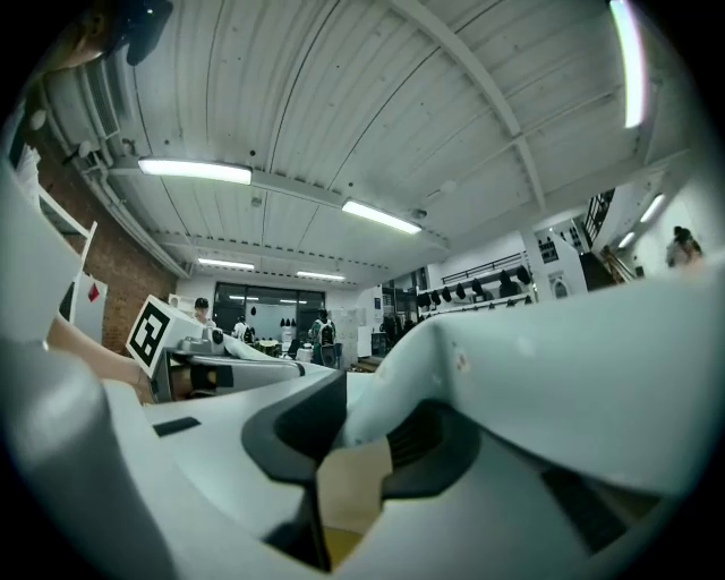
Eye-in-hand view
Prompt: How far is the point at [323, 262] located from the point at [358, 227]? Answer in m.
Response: 1.54 m

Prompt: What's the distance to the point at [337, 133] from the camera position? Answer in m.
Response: 1.28 m

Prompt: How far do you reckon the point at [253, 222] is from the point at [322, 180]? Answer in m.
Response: 1.50 m

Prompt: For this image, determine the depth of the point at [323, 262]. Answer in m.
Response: 4.05 m

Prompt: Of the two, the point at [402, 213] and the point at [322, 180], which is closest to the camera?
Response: the point at [322, 180]

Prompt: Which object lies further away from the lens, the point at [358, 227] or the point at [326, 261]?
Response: the point at [326, 261]

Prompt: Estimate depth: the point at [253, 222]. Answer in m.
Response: 2.48 m

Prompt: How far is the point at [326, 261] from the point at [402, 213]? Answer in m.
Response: 2.22 m

